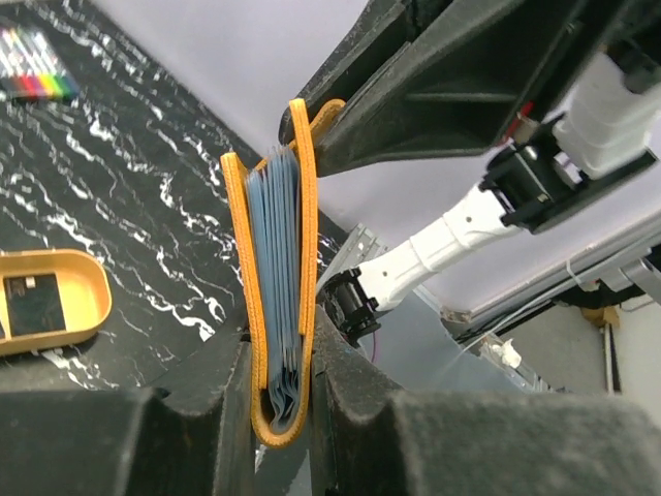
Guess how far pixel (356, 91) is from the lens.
Pixel (356, 91) sits 0.144 metres from the camera.

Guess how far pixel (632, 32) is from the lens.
Pixel (632, 32) sits 0.243 metres from the camera.

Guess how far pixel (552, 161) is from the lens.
Pixel (552, 161) sits 0.474 metres from the camera.

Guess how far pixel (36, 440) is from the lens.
Pixel (36, 440) sits 0.029 metres from the camera.

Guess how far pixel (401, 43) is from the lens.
Pixel (401, 43) sits 0.152 metres from the camera.

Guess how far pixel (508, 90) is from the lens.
Pixel (508, 90) sits 0.162 metres from the camera.

